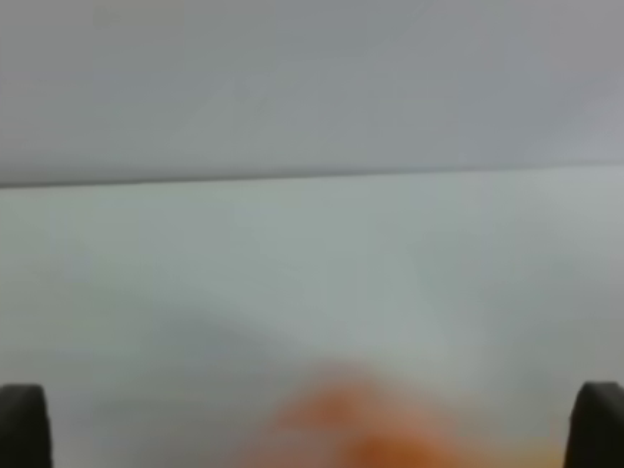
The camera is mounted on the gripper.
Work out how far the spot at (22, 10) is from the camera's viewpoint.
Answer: approx. 371 mm
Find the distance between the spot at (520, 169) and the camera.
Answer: approx. 540 mm
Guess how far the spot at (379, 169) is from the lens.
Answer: approx. 513 mm
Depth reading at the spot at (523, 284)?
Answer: approx. 461 mm
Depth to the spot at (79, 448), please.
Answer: approx. 328 mm
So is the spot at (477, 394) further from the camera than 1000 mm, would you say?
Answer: no
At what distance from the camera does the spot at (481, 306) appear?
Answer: approx. 441 mm
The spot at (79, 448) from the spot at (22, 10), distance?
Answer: approx. 186 mm
